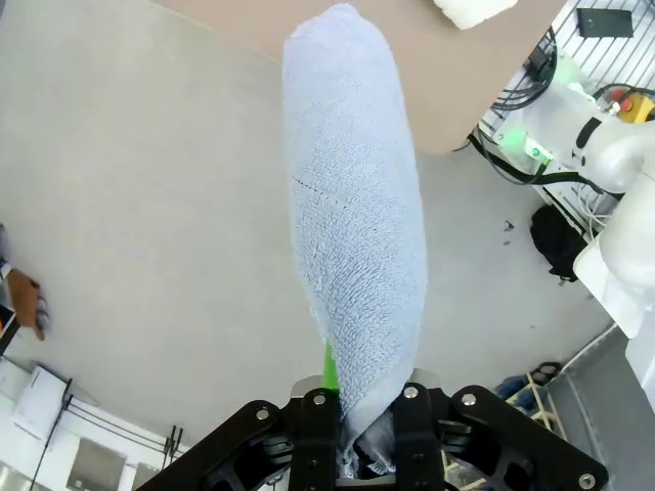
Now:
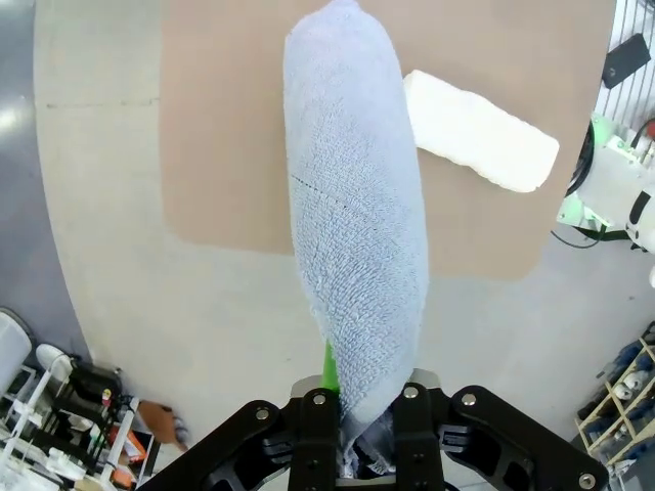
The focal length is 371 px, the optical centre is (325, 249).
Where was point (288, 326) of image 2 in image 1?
[176, 223]
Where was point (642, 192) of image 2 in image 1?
[592, 118]
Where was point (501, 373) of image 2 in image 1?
hidden
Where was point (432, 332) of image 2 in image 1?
hidden
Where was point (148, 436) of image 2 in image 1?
[10, 313]
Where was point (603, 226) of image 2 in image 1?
[542, 166]
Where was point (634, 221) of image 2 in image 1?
[580, 145]
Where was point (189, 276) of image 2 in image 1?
[99, 136]
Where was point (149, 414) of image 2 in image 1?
[17, 287]
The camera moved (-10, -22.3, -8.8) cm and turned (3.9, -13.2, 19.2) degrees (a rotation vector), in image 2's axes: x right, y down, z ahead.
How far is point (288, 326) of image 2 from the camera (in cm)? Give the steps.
Same point in image 1: (176, 223)
Lens distortion: too large to triangulate
Estimated depth ≈ 179.7 cm
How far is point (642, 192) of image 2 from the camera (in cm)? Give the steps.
Same point in image 1: (592, 118)
Lens distortion: too large to triangulate
Estimated depth ≈ 44.1 cm
